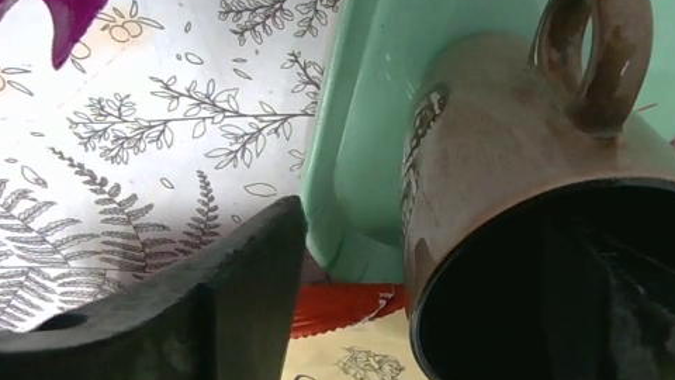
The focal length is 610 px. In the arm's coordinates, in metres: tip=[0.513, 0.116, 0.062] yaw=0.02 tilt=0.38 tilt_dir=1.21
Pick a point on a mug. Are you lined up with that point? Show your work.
Mug: pixel (535, 154)
Where the gripper would land: (415, 206)
Offset right in the picture ≈ 0.016 m
Offset up in the picture ≈ 0.034 m
Picture right, in the arm's axes = (cos(yaw), sin(yaw)) = (cos(0.02), sin(0.02)) = (1.000, 0.020)
Picture up, in the arm's axes = (-sin(yaw), cos(yaw)) = (-0.020, 1.000)
Move = offset right · picture right + offset up · picture up = 0.016 · (1.000, 0.020) + 0.034 · (-0.020, 1.000) = (0.015, 0.034) m
Target = tip + move = (0.513, 0.116) + (0.015, 0.034) = (0.528, 0.150) m
Length of the move = √(0.015² + 0.034²) = 0.037 m
Lined up (within 0.02 m)? 0.037 ≥ 0.02, so no
